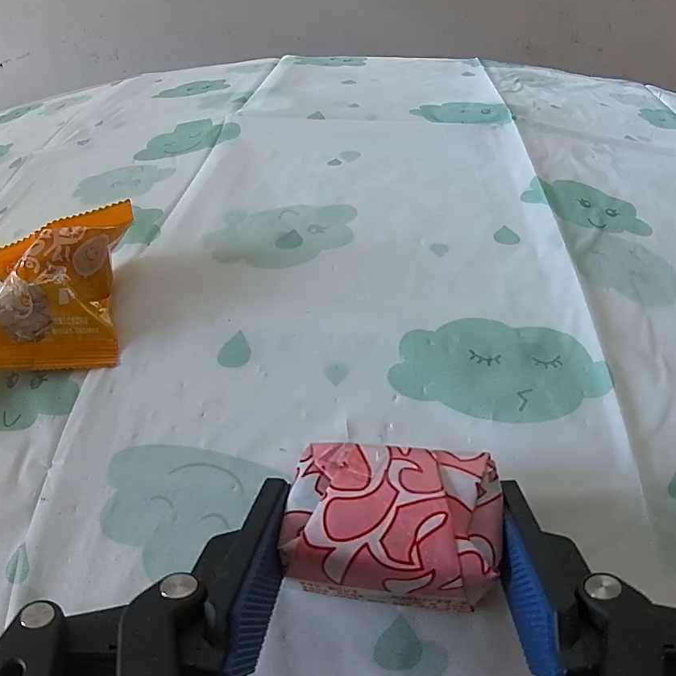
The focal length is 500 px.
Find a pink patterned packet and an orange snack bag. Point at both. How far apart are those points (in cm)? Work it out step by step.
Pink patterned packet: at (393, 517), depth ≈ 9.8 cm
Orange snack bag: at (59, 292), depth ≈ 15.0 cm
Gap across the image ≈ 13.3 cm
Depth gap = 15.0 - 9.8 = 5.2 cm
Total distance = sqrt(gap across the image^2 + depth gap^2) = sqrt(13.3^2 + 5.2^2) = 14.3 cm
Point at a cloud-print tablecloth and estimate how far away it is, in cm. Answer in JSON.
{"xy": [478, 255], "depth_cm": 19.3}
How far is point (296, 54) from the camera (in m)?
0.913
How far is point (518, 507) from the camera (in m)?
0.103
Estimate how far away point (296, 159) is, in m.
0.247
